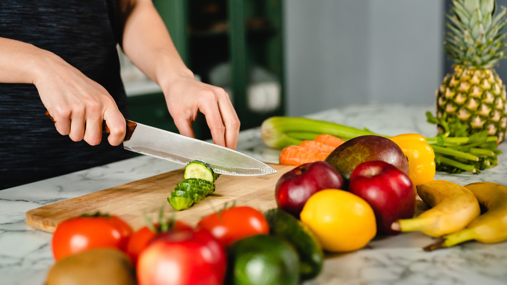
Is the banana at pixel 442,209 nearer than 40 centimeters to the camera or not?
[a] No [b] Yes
a
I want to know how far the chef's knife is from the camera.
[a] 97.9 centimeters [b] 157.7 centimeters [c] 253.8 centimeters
a
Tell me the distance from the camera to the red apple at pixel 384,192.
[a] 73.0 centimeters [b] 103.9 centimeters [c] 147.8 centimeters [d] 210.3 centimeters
a
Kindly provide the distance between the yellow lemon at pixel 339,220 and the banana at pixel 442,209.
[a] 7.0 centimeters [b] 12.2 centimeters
b
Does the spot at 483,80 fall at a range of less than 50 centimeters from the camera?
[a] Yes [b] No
b
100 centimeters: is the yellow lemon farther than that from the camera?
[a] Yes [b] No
b
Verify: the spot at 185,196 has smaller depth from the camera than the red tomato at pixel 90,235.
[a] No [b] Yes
a
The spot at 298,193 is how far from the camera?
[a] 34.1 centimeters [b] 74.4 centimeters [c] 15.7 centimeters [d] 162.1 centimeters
b
